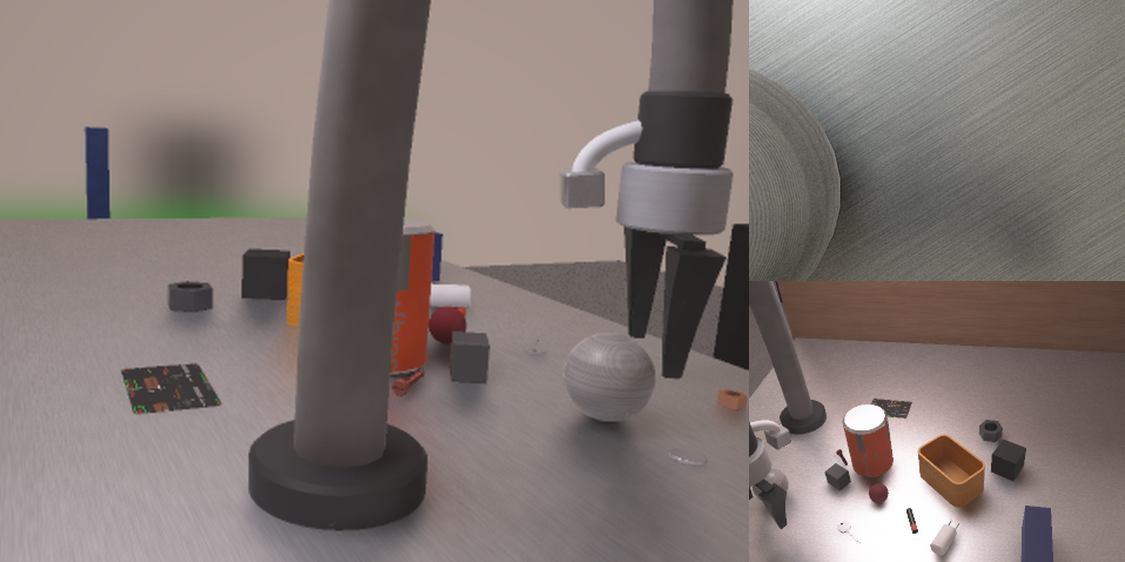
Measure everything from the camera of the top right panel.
Prompt: Give the depth of the spot at [1087, 177] relative to the camera. In centimetres, please. Round it. Answer in JSON.
Response: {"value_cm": 14}

Prompt: Are the camera and the spot at [856, 234] separated by more than 7cm? Answer in JSON.
Response: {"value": true}

Prompt: Is the spot at [1035, 78] out past 21cm from the camera? Answer in JSON.
Response: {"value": false}

Prompt: I want to know how far the spot at [957, 8] is from the camera. In centimetres, please. Round it. Answer in JSON.
Response: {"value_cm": 13}

Prompt: Are the camera and the spot at [1072, 277] separated by more than 9cm? Answer in JSON.
Response: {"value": true}

Prompt: depth of the spot at [778, 8]
In centimetres, please. Round it. Answer in JSON.
Response: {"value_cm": 13}

Prompt: For this image, determine the depth of the spot at [953, 186]. In centimetres, please. Round it. Answer in JSON.
Response: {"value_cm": 13}

Prompt: how far is the spot at [778, 8] from the spot at [1072, 277] in real life
In centimetres, please. Round it. Answer in JSON.
Response: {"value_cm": 11}

